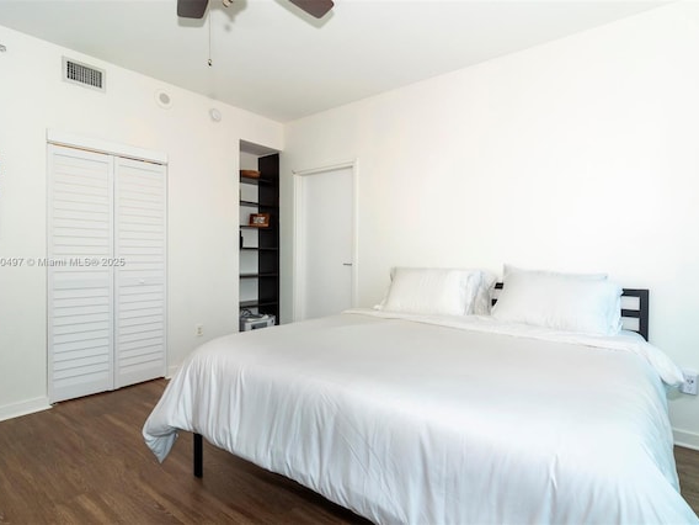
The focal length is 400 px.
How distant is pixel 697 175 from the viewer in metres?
2.19

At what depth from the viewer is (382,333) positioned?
83.7 inches

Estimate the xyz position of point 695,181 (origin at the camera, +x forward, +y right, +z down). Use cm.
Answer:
(219, 194, -45)

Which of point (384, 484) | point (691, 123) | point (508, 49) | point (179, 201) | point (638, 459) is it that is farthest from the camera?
point (179, 201)

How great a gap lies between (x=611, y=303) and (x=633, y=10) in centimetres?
175

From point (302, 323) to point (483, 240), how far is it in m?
1.55

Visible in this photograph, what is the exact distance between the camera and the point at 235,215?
412 cm

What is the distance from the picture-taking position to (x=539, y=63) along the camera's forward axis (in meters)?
2.76

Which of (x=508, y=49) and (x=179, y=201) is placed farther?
(x=179, y=201)

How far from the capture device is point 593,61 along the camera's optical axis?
254 centimetres

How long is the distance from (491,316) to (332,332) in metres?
1.07

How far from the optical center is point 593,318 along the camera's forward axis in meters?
2.10

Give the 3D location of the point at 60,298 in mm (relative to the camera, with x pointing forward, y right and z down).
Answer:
(2956, -2082, 263)

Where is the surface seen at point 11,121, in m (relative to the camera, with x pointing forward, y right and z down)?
(2.73, -2.24, -0.94)

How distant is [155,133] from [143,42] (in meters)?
0.79

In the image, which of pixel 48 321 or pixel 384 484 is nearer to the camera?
pixel 384 484

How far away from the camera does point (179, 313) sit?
368cm

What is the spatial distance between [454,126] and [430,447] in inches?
106

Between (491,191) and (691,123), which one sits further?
(491,191)

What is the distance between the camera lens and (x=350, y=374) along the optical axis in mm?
1438

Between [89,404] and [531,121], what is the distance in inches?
148

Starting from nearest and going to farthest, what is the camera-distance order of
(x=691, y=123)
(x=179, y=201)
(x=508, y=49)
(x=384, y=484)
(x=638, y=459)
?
(x=638, y=459) < (x=384, y=484) < (x=691, y=123) < (x=508, y=49) < (x=179, y=201)

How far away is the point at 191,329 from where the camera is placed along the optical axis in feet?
12.4
